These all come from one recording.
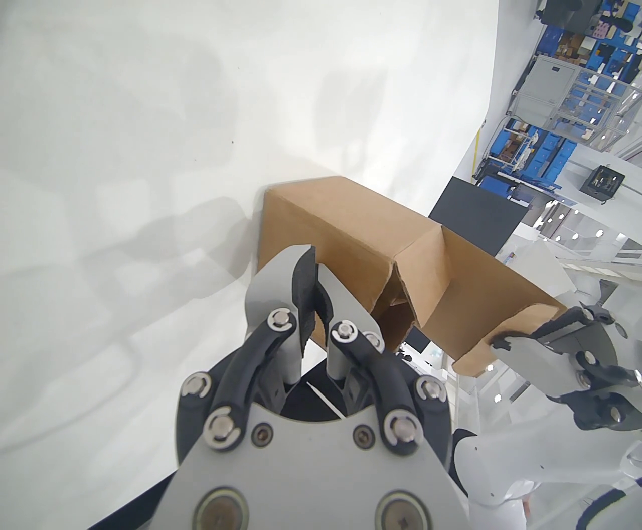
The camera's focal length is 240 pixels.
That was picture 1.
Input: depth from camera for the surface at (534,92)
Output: Close to 405.9 centimetres.
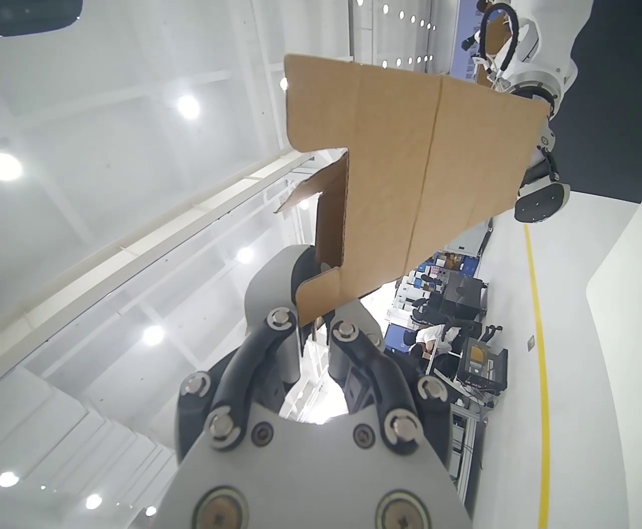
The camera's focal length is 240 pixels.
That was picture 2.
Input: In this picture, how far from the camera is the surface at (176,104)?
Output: That's 629.1 centimetres.
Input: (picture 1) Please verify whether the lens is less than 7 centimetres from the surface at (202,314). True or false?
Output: False
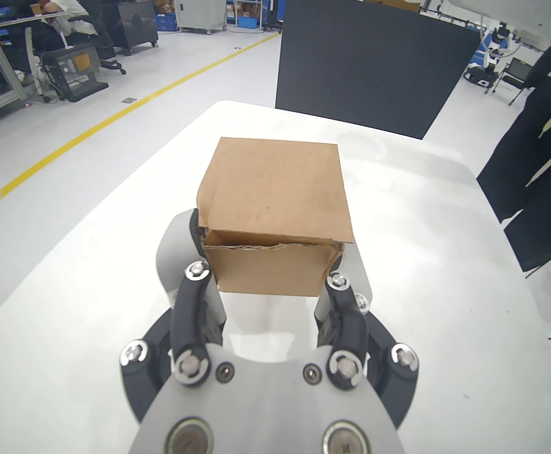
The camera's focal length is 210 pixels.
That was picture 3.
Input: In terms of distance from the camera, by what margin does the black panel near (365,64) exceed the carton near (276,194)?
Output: The black panel near (365,64) is 68.2 centimetres farther back.
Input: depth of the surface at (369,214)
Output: 30.3 centimetres or so.
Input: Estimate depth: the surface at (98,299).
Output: That's 20.5 centimetres.
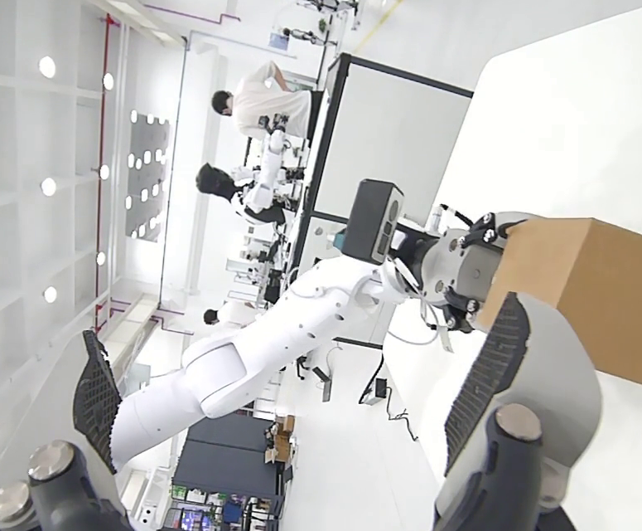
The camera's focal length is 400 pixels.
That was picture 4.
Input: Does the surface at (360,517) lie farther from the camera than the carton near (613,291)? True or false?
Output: True
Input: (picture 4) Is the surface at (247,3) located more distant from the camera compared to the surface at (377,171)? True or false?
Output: True
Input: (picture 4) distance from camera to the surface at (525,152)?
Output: Somewhere near 54.5 centimetres.
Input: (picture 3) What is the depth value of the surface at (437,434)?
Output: About 15.1 centimetres from the camera.
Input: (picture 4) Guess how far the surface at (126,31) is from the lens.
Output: Maybe 604.4 centimetres.
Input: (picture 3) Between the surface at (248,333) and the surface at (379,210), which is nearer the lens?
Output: It's the surface at (248,333).
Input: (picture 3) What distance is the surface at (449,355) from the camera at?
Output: Estimated at 19.1 centimetres.
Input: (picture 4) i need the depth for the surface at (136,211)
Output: That's 640.7 centimetres.
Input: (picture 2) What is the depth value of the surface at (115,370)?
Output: The surface at (115,370) sits about 654.7 centimetres away.
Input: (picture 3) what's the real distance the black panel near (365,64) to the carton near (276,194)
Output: Close to 101.7 centimetres.
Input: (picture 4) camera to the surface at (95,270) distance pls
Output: 602.5 centimetres, roughly.
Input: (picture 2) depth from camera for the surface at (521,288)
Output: Approximately 264.4 centimetres.
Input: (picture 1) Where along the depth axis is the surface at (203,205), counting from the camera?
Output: The surface at (203,205) sits about 11.5 centimetres away.
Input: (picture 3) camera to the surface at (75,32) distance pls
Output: The depth is 192.6 centimetres.
